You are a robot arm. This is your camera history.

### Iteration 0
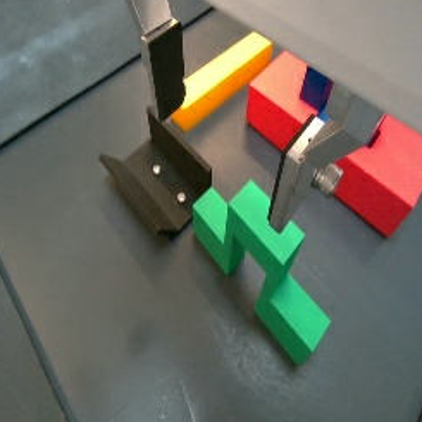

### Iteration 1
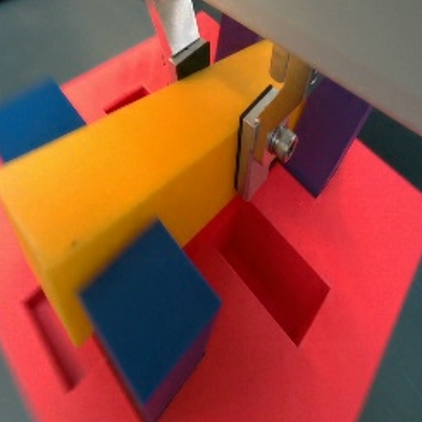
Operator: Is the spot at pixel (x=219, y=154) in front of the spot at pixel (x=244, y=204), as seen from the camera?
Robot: yes
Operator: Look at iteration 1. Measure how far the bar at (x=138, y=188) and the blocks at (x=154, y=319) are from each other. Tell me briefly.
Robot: I get 3cm.
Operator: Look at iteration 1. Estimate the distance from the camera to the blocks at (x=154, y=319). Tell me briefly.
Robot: I'd estimate 7cm.
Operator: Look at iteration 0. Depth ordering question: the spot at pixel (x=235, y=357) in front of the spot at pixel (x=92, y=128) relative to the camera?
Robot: yes
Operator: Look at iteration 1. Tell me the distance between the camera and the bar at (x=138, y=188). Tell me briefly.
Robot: Somewhere near 8cm.
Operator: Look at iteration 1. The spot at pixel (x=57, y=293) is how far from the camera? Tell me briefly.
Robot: I'd estimate 7cm.
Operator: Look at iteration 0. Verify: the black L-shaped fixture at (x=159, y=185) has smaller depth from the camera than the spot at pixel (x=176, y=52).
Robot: no
